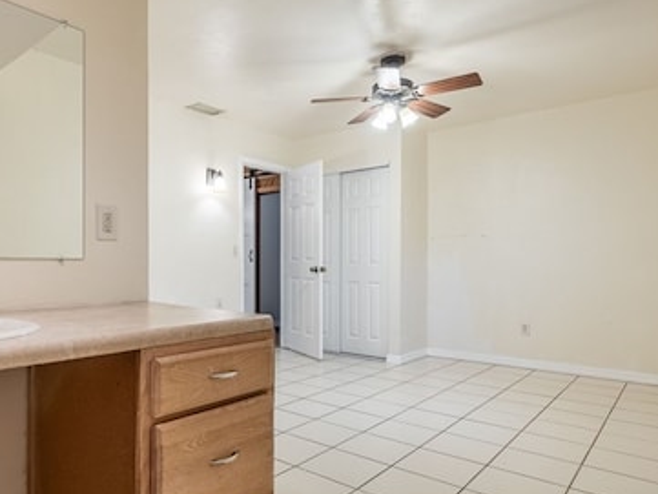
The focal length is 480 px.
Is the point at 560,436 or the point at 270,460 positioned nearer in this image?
the point at 270,460

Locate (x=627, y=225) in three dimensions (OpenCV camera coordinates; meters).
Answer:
(2.38, -0.17, 4.58)

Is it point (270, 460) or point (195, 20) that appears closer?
point (270, 460)

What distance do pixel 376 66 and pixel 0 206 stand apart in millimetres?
2777

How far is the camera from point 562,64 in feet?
12.5

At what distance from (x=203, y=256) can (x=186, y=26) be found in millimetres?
2139

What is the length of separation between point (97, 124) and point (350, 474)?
75.8 inches

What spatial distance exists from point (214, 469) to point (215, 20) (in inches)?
95.8

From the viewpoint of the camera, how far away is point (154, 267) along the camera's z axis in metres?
3.84

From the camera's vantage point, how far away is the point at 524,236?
4970mm

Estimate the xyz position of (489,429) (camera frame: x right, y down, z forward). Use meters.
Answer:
(0.92, 1.10, 3.12)

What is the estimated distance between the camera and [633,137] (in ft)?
15.0

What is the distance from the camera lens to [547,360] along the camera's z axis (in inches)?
191

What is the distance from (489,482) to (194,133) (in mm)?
3469

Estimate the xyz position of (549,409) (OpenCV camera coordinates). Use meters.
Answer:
(1.44, 1.12, 3.63)

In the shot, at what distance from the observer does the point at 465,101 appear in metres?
4.47

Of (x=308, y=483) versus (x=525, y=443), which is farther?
(x=525, y=443)

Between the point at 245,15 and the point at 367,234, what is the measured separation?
303 centimetres

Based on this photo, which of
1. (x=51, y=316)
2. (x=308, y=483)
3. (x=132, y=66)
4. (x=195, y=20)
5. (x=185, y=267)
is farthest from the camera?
(x=185, y=267)

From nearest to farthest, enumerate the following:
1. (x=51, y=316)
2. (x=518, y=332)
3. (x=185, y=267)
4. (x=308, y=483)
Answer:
(x=51, y=316) → (x=308, y=483) → (x=185, y=267) → (x=518, y=332)

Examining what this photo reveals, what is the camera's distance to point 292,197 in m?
5.34

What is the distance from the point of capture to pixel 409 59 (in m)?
3.45

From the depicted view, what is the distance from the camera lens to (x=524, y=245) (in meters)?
4.97
